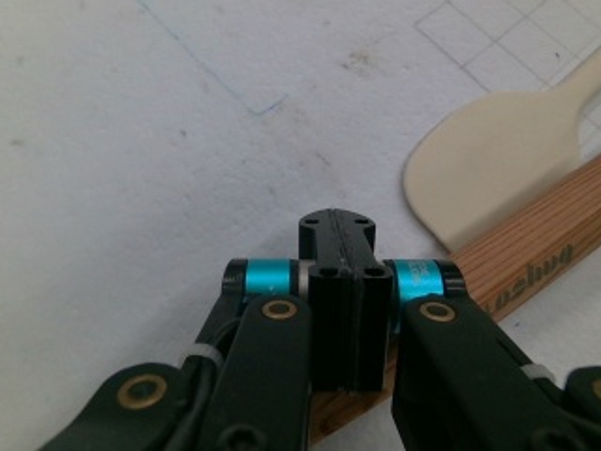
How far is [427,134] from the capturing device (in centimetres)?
13.4

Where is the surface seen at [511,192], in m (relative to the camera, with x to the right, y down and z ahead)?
(0.067, -0.010, 0.129)

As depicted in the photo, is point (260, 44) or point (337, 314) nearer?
point (337, 314)

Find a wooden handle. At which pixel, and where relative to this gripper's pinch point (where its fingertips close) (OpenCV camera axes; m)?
[553, 254], offset (0.051, -0.001, -0.019)

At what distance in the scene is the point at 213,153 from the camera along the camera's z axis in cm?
12.5

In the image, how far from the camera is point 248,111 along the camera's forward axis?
0.13 m

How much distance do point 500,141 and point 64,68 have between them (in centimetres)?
14.4

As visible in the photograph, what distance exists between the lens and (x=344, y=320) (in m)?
0.07

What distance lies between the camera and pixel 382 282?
0.242 ft

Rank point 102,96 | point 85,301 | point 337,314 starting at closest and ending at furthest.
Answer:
point 337,314 < point 85,301 < point 102,96

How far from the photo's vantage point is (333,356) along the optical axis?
0.250ft

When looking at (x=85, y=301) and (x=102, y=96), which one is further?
(x=102, y=96)

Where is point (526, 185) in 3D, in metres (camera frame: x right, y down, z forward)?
(0.072, -0.013, 0.131)

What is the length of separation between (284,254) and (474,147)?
0.07 meters

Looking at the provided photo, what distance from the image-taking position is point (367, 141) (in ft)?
0.43

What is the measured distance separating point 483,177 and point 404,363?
0.08 meters

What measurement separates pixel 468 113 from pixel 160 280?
0.11m

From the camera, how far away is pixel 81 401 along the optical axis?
0.10m
